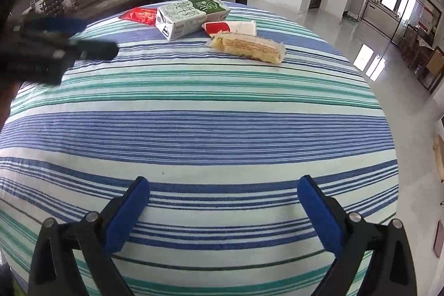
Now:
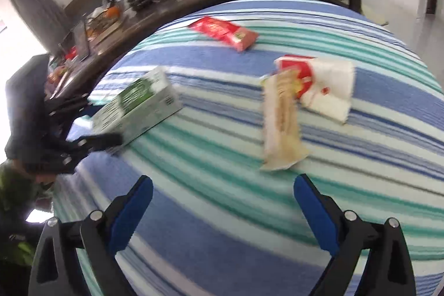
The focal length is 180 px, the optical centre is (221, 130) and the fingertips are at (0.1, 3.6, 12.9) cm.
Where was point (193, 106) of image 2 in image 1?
[145, 58]
